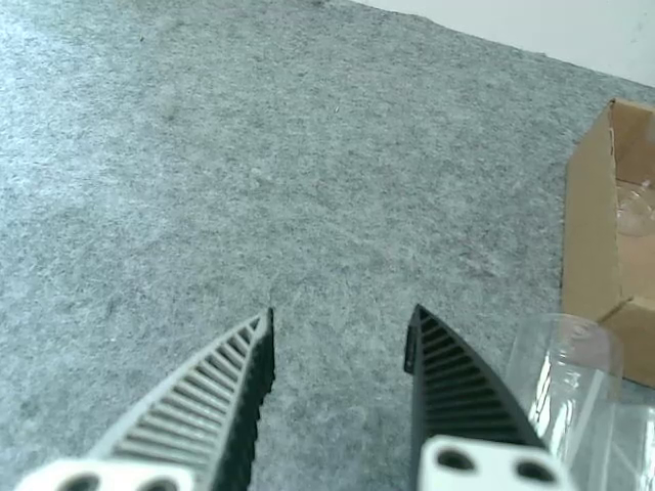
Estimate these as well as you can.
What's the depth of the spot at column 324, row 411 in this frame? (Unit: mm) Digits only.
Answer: 209
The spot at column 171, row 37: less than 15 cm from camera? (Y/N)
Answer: N.
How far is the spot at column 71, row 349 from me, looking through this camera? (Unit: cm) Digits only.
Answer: 21.3
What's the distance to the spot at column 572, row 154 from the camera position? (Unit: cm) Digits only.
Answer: 32.0
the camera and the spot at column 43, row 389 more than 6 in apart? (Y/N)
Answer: Y.
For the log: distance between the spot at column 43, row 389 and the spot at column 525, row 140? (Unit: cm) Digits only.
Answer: 33.1
